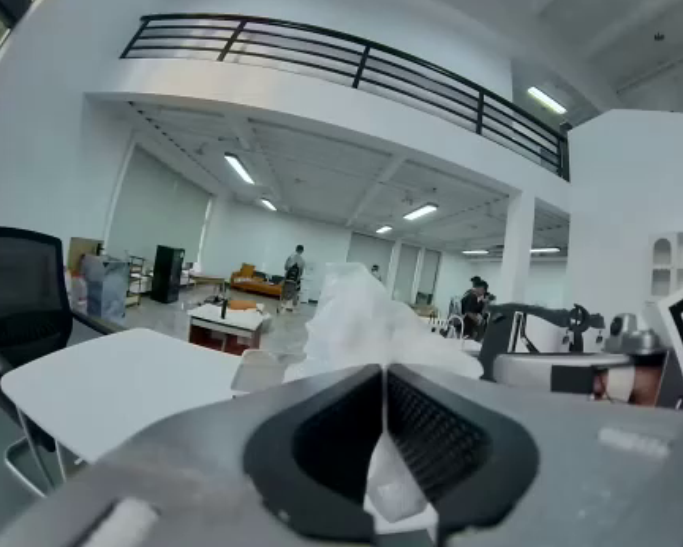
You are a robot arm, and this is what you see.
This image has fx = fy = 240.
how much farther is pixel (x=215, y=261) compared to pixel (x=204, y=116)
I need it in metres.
About 3.01m.
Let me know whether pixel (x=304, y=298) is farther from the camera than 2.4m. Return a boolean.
True
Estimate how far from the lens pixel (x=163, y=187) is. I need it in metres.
About 3.79m.
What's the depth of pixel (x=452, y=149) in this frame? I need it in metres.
About 1.96m.
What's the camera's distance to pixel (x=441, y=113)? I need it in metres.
About 2.14m.
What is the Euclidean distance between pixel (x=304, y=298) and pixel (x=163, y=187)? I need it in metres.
About 3.74m.
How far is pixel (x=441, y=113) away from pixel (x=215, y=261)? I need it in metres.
About 5.52m.
